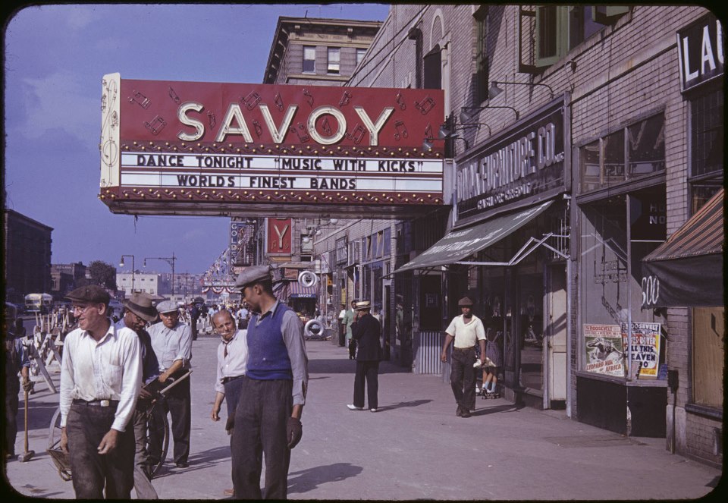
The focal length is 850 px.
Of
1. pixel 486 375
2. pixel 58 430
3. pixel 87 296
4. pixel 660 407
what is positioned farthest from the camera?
pixel 486 375

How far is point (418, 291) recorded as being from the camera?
899 inches

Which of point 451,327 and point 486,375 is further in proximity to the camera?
point 486,375

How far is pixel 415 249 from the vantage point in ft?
78.8

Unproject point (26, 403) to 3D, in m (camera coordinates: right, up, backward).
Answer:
(-4.31, -1.95, -10.84)

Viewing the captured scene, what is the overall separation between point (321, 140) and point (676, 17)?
10195mm

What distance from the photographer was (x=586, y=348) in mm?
12977

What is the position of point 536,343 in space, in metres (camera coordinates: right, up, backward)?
(3.11, -1.65, -15.25)

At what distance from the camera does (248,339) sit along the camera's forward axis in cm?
679

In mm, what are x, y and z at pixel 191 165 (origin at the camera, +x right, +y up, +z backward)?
(-3835, 1905, -18828)

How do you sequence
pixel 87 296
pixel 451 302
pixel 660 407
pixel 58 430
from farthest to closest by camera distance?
pixel 451 302 → pixel 660 407 → pixel 58 430 → pixel 87 296

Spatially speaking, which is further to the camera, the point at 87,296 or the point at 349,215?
the point at 349,215

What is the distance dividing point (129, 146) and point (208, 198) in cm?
209

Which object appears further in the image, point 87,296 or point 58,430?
point 58,430

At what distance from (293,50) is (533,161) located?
52.9 meters

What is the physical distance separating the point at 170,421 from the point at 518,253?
6.23m

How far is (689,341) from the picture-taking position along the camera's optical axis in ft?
32.2

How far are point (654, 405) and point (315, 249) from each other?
38668 millimetres

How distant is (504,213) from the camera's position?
16484 mm

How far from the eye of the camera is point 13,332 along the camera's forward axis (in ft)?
36.2

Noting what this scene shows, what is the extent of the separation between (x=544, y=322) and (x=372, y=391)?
3.22 m

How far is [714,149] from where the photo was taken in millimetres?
9453

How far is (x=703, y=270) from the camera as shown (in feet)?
23.4
